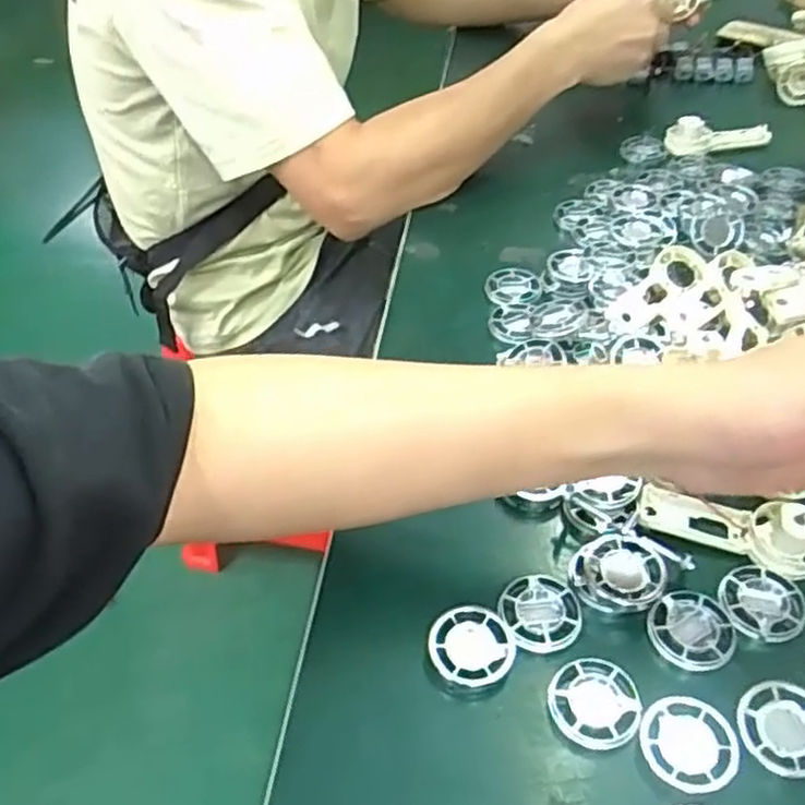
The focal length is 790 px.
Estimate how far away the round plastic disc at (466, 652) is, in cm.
37.1
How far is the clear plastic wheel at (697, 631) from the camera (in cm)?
37.1
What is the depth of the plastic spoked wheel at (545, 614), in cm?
38.1
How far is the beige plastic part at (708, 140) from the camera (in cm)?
69.4
